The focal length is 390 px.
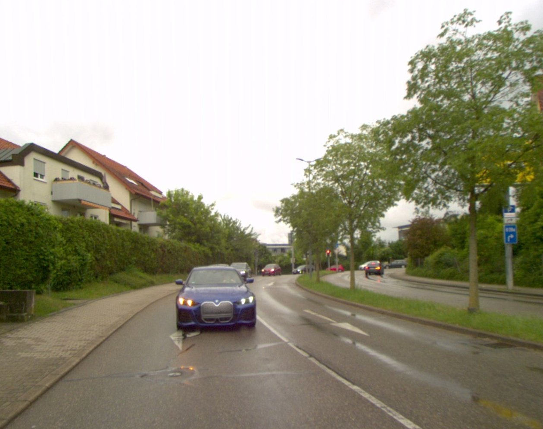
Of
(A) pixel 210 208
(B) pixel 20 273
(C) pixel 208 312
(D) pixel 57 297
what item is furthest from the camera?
(A) pixel 210 208

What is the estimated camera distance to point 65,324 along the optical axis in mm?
9639

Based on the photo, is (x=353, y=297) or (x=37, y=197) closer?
(x=353, y=297)

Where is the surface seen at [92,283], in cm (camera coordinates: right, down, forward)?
(-874, 337, 1848)

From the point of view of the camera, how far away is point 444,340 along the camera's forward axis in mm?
8192

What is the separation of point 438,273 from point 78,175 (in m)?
28.7

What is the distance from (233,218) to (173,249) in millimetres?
24402

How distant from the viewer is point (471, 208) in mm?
8260

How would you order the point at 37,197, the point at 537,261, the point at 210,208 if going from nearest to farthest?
1. the point at 537,261
2. the point at 37,197
3. the point at 210,208

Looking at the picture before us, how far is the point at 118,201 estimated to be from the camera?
39.5m

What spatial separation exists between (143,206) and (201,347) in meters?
37.0

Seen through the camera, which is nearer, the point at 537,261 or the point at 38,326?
the point at 38,326

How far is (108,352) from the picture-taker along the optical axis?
23.0 ft

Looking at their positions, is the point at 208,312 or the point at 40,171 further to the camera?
the point at 40,171

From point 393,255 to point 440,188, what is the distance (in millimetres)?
70228

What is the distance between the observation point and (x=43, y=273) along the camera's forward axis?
481 inches

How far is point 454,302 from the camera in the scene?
1711 centimetres

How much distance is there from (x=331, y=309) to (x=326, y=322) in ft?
10.4

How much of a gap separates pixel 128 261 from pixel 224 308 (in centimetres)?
1747

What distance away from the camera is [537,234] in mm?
19770

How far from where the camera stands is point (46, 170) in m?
26.5

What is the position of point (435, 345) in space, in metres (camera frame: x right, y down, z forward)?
(3.45, 2.78, 8.14)

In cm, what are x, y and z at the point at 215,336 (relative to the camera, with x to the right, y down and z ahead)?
(-126, 273, 843)
